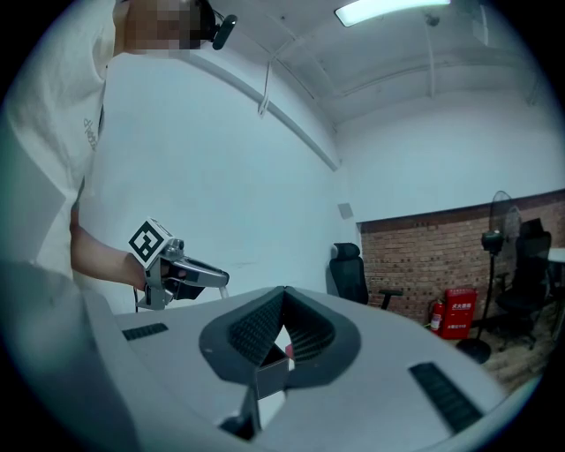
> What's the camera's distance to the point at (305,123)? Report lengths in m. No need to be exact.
Its depth is about 1.14 m.
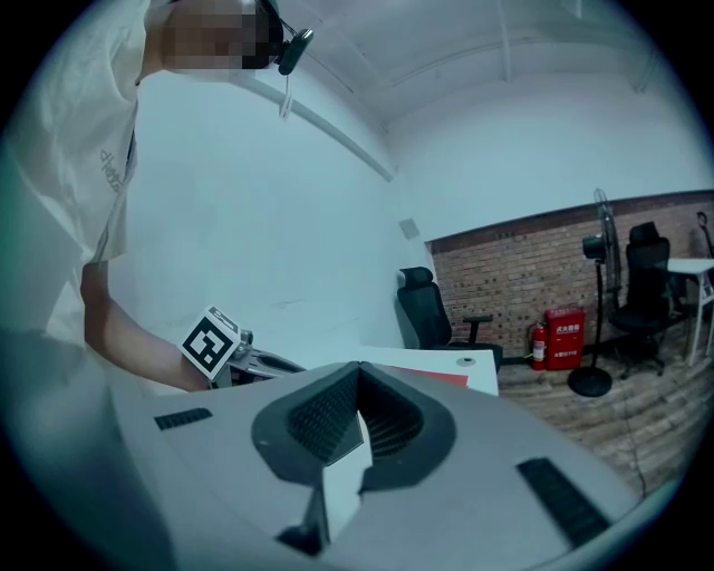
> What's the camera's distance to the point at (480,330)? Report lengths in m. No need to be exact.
Its depth is about 1.46 m.
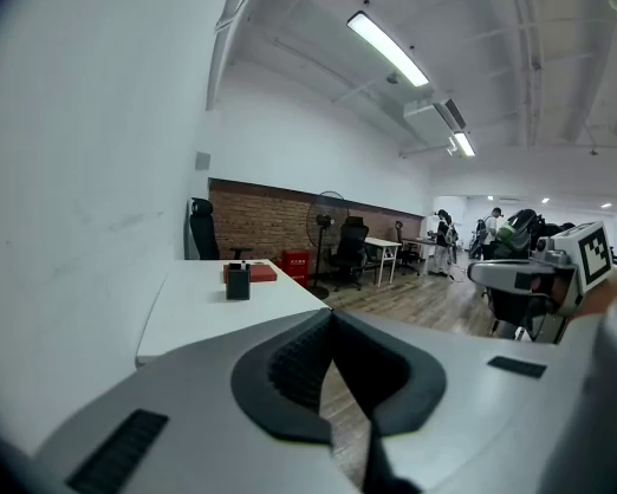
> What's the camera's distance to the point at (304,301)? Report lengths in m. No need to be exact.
Its depth is about 0.70 m.
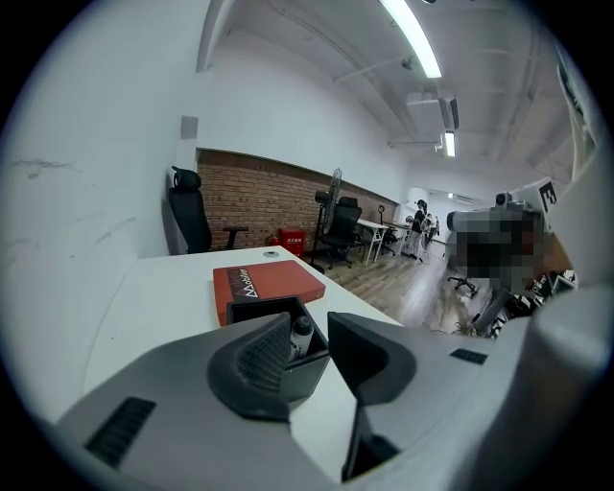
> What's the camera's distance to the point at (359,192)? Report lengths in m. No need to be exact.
Its depth is about 2.91 m.
